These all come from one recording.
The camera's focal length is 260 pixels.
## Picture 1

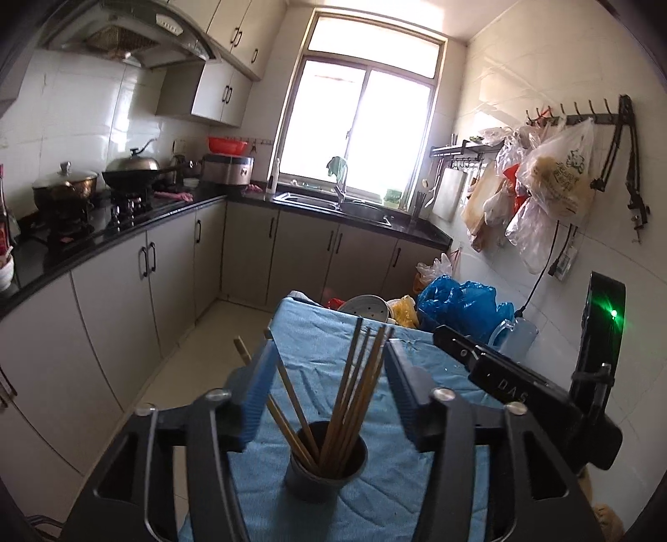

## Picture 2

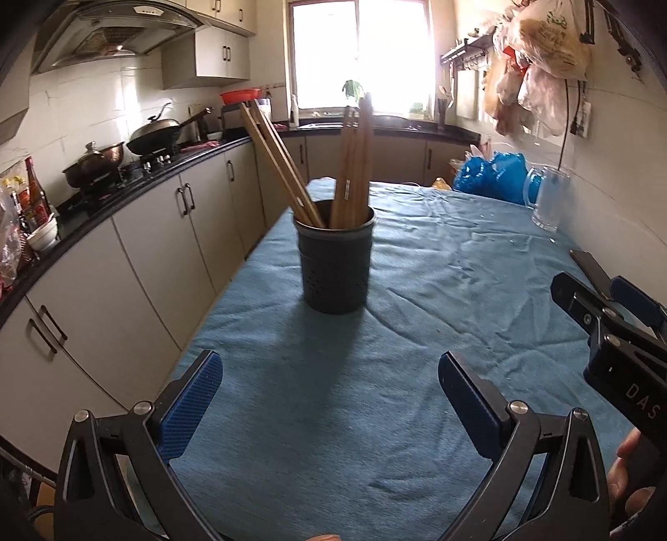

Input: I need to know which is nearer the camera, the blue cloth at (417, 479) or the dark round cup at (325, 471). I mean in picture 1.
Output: the dark round cup
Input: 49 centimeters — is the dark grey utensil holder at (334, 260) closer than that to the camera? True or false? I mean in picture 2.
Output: true
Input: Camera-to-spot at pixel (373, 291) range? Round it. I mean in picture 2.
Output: 30 centimeters
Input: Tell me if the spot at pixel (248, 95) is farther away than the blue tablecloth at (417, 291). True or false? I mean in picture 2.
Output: true
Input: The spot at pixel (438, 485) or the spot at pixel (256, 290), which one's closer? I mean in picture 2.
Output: the spot at pixel (438, 485)
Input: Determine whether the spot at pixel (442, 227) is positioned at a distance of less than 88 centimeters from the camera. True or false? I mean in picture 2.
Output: true
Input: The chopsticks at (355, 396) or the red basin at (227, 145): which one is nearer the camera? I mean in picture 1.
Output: the chopsticks
